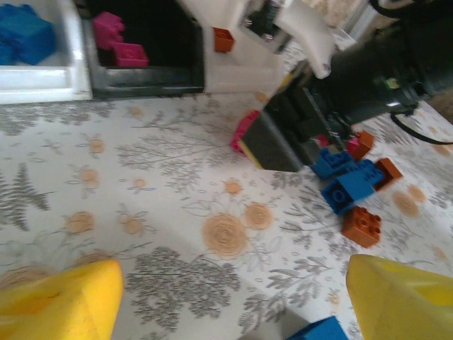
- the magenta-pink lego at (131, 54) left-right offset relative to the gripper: Left: 11.5 cm
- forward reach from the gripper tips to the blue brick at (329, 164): 22.4 cm
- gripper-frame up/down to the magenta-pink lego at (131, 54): Up: 5.4 cm
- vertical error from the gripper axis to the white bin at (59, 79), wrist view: Up: 3.9 cm
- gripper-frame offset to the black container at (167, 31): Left: 8.0 cm, up: 7.9 cm, forward: 31.6 cm
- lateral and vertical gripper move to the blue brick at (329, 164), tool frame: Right: 11.5 cm, down: 6.3 cm
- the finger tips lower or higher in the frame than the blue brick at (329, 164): Lower
